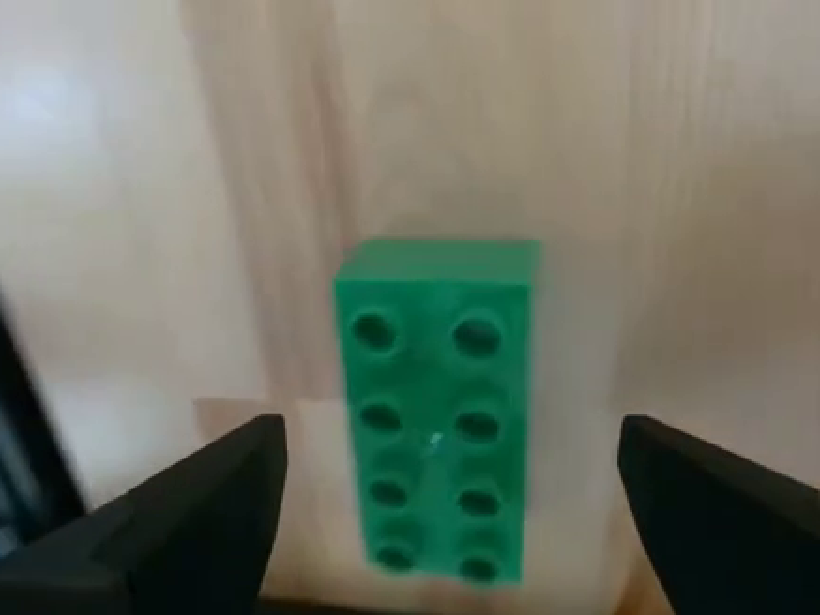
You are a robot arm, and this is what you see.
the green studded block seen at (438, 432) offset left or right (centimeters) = left 0.5
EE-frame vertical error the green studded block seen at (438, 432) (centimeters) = up 0.5
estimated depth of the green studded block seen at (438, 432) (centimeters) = 10.1
